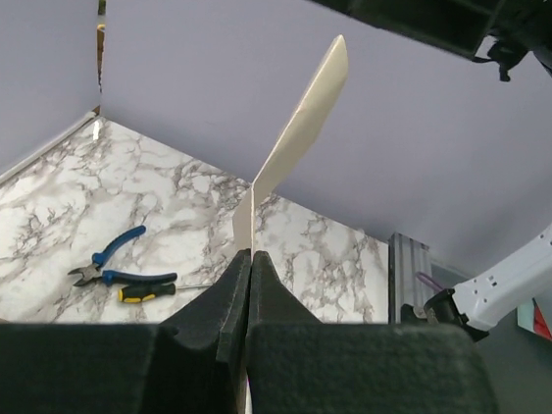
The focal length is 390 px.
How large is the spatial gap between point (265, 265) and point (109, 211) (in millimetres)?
617

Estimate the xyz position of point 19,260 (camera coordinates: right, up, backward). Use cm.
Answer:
(-37.3, -7.8, -54.6)

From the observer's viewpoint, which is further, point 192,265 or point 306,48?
point 306,48

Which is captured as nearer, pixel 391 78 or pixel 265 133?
pixel 391 78

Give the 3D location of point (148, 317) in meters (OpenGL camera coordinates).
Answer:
(-0.186, -0.161, -0.554)

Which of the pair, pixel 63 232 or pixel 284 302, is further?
pixel 63 232

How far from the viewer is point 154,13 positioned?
0.732 meters

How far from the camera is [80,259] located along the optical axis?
1.911ft

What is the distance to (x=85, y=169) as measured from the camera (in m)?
0.721

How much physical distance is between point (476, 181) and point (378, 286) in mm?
292

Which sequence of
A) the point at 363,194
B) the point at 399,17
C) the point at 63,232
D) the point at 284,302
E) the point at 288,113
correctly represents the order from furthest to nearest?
the point at 363,194 > the point at 288,113 > the point at 63,232 > the point at 399,17 > the point at 284,302

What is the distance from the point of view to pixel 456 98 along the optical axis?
0.694 metres

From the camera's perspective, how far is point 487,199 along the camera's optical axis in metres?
0.798

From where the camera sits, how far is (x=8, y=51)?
0.569 m

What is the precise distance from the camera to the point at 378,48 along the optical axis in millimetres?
675

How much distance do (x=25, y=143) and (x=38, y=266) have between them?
26.3 centimetres

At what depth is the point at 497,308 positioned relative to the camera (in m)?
0.543

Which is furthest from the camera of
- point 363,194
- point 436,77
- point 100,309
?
point 363,194

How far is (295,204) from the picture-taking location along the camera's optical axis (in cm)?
87.2

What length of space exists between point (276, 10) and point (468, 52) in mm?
531

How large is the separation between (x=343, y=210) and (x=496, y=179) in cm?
31.9

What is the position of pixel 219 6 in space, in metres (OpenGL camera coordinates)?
(-0.103, 0.364, -0.696)
